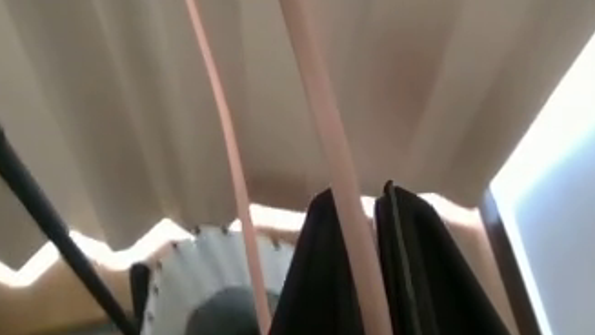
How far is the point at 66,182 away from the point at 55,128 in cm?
14.2

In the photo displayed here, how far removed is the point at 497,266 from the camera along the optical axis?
113.2 centimetres

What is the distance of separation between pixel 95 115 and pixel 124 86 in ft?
0.231

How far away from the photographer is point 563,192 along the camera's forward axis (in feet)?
2.975

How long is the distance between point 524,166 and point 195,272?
1.914 ft

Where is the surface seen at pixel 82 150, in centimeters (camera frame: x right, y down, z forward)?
(-32.3, -2.4, 91.7)

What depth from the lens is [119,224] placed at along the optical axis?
1106 millimetres

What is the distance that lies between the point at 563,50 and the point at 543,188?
257 mm

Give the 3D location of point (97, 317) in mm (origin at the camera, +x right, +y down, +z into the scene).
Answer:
(-349, 264, 1030)

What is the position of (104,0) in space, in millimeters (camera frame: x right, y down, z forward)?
(-217, -186, 701)

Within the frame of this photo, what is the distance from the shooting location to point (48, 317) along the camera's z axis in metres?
1.020

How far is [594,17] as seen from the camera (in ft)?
2.384

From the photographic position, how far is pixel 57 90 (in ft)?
2.613

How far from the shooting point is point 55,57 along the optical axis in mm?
747

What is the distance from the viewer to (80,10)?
0.702 meters

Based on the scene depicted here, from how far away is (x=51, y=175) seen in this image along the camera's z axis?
3.083 feet
